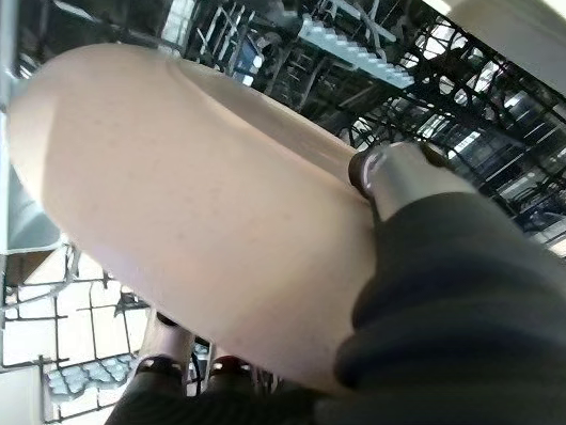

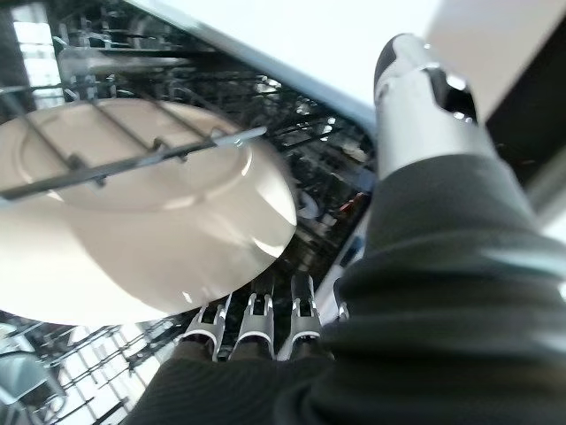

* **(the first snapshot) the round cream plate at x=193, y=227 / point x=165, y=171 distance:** 1.7 cm
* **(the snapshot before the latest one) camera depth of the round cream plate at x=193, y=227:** 8.0 cm
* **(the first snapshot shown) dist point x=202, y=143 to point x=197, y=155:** 0.4 cm
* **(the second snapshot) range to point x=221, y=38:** 14.3 cm
